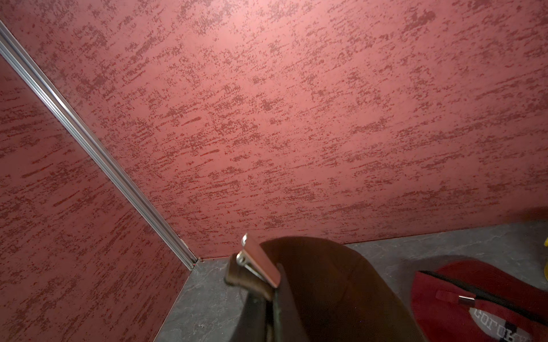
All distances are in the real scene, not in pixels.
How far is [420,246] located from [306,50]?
508 mm

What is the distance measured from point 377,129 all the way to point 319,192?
0.196 metres

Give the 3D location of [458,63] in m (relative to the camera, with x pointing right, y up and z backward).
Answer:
(0.310, 0.160, -0.316)

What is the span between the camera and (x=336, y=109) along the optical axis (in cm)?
38.9

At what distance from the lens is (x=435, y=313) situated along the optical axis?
1.159ft

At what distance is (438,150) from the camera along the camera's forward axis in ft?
1.277

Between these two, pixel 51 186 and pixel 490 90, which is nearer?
pixel 490 90

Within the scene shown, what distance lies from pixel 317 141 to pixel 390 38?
0.676 feet

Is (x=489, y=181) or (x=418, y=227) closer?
(x=489, y=181)

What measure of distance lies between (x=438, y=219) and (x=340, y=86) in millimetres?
398

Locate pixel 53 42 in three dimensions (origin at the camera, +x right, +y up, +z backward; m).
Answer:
(-0.514, 0.275, -0.453)

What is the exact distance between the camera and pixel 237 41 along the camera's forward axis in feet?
1.193

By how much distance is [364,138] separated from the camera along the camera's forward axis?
407mm

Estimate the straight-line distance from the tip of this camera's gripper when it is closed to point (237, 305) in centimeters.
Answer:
57.1

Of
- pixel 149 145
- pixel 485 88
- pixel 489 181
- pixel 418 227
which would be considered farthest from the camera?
pixel 149 145

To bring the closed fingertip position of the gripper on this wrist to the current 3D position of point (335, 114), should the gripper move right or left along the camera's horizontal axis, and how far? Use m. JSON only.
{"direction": "right", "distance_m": 0.133}

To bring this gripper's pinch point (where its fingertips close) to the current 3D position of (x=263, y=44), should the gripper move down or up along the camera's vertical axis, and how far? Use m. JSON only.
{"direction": "up", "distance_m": 0.264}

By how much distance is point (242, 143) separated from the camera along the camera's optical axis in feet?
1.567

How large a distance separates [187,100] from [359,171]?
43.1cm

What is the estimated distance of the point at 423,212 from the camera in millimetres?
469

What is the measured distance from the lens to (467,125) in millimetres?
358

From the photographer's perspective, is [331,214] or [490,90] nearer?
[490,90]

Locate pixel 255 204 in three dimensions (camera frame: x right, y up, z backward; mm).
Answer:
(-47, -103, -579)

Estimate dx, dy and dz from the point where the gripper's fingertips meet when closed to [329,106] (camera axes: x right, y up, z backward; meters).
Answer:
(0.119, 0.166, -0.294)

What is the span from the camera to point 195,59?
0.398m

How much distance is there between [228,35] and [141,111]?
0.304 metres

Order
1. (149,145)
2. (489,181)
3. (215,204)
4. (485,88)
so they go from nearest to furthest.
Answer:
(485,88) → (489,181) → (149,145) → (215,204)
